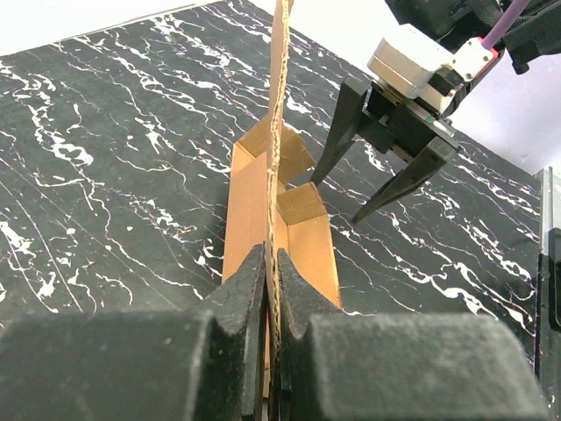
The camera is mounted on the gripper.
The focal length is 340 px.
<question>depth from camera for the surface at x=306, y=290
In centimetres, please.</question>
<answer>9.4 centimetres</answer>
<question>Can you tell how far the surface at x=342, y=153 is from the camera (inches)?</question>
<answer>13.4 inches</answer>
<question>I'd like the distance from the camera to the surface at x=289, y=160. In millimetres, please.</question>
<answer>374 millimetres</answer>
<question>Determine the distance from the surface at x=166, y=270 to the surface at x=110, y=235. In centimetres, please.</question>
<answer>6.1 centimetres</answer>
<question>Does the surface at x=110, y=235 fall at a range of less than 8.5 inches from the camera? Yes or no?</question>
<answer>No</answer>
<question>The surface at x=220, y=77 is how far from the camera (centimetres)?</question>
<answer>51.8 centimetres</answer>
